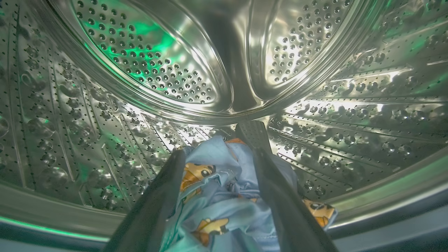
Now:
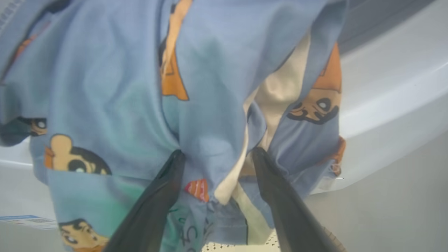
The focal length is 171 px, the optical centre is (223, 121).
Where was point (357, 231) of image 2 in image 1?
out of view
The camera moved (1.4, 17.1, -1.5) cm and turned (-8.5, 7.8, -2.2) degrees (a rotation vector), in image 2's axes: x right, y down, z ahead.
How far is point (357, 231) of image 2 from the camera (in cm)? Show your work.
Match in image 1: out of view, so can't triangulate
Estimated depth ≈ 30.3 cm
